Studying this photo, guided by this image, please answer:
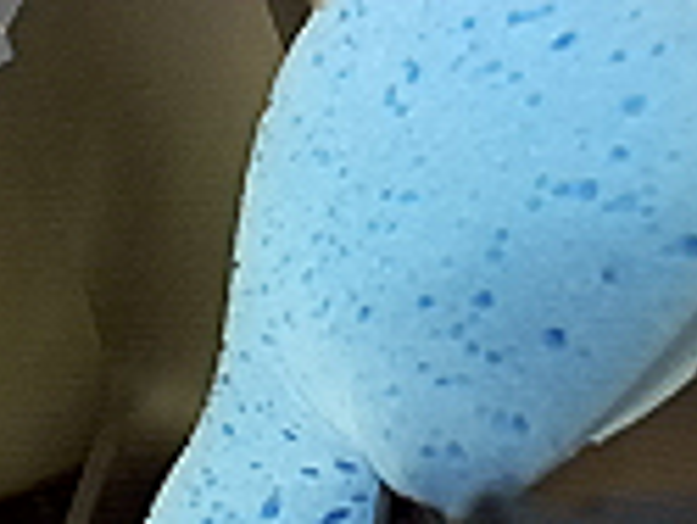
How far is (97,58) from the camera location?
0.695ft

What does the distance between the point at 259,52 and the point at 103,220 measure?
3.89 inches

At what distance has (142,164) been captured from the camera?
0.206 metres

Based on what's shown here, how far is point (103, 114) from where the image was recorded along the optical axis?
21.1 cm

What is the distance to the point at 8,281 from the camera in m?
0.268

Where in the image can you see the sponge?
(510, 236)

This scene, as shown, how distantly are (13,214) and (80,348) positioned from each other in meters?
0.091

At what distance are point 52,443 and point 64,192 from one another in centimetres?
13.6

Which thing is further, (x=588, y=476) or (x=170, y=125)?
(x=170, y=125)

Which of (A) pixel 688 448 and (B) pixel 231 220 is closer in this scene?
(A) pixel 688 448

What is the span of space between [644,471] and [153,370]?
18.5cm

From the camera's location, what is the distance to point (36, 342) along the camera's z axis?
0.846 ft

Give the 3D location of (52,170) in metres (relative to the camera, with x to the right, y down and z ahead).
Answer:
(-0.134, -0.042, 0.218)

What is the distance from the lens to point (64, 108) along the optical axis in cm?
21.7

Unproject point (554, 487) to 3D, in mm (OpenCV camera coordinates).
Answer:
(70, 77, 166)

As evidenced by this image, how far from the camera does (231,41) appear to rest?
0.194m

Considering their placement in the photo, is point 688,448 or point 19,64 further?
point 19,64

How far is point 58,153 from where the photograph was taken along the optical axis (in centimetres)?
21.7
